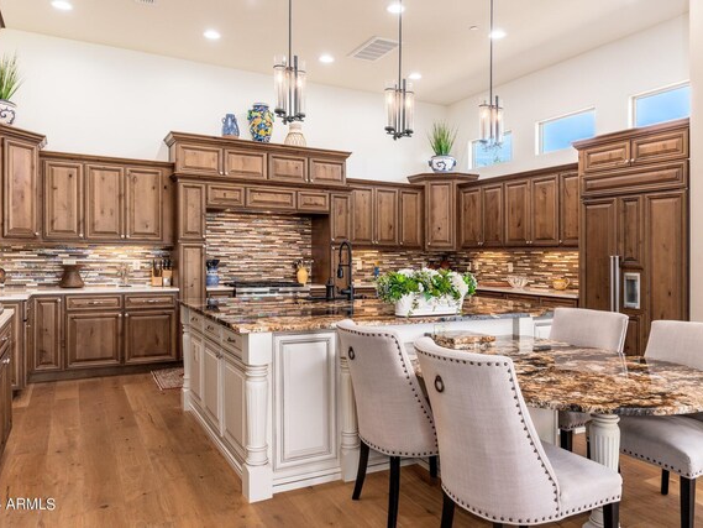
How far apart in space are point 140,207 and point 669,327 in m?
5.35

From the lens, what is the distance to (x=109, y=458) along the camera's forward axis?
349 centimetres

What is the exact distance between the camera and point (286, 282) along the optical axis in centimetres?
700

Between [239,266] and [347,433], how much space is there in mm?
4232

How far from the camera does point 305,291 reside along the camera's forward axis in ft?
22.2

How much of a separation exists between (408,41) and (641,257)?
336cm

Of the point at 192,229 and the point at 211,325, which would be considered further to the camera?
the point at 192,229

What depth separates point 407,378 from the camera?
2.43m

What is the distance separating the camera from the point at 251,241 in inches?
278

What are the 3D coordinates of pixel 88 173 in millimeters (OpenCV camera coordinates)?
(-2854, -978, 5920)

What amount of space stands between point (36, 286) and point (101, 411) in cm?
224

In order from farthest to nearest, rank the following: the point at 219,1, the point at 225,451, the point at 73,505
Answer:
the point at 219,1, the point at 225,451, the point at 73,505

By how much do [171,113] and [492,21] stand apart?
3.88m

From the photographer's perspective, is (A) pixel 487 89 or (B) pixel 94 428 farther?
(A) pixel 487 89

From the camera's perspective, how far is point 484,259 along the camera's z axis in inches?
311

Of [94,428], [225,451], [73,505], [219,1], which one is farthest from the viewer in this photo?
[219,1]

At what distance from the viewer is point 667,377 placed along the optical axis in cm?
221

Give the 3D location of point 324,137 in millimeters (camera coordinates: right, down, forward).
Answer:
(-382, -1777, 7630)

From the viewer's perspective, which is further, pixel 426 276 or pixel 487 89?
pixel 487 89

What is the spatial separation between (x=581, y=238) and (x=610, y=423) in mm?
3928

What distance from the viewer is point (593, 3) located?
5089mm

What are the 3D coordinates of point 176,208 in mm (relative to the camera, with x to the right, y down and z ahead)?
(-2006, -636, 6224)

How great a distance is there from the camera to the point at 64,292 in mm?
5629
